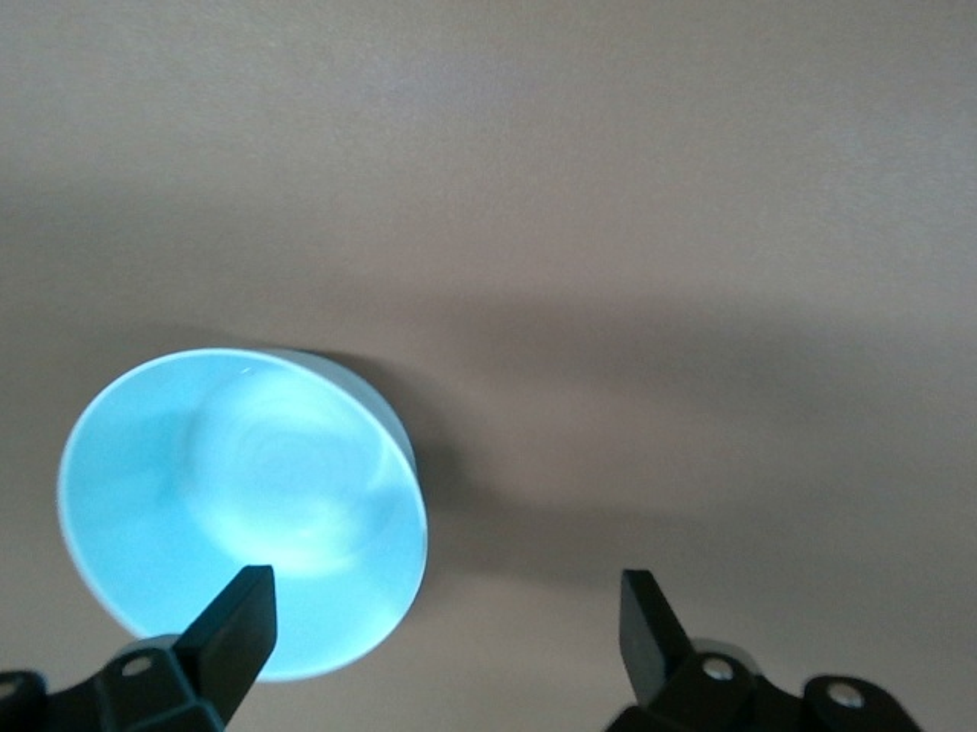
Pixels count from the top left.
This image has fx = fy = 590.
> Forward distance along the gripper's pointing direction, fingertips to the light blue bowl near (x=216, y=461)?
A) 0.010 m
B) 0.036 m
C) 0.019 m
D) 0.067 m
D
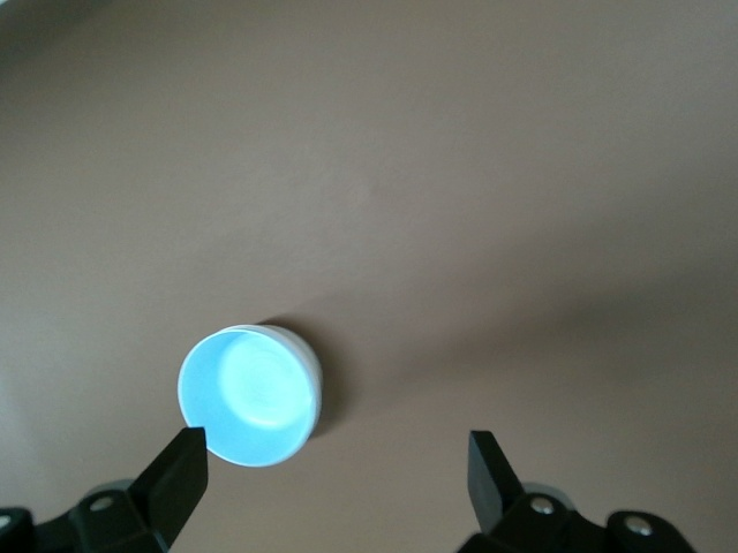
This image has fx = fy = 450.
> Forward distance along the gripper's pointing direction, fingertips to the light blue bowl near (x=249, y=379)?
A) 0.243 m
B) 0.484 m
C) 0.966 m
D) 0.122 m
A
